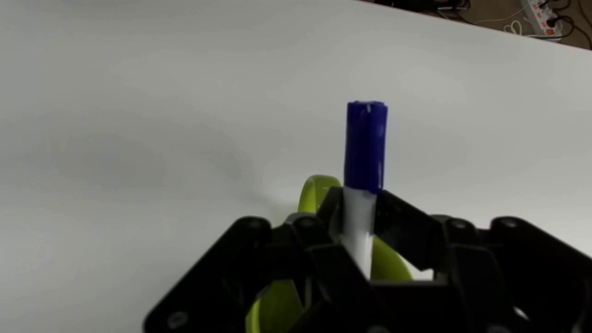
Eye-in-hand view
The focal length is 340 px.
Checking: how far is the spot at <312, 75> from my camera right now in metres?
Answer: about 0.300 m
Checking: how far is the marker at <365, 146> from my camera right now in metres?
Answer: about 0.152 m
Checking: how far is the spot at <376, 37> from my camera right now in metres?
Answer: about 0.322 m
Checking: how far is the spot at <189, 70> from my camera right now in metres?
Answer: about 0.282 m
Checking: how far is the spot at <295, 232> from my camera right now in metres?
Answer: about 0.121 m
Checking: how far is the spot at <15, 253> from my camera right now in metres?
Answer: about 0.225 m
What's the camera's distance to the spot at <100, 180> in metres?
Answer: about 0.246 m
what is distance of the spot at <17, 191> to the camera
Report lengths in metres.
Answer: about 0.235 m
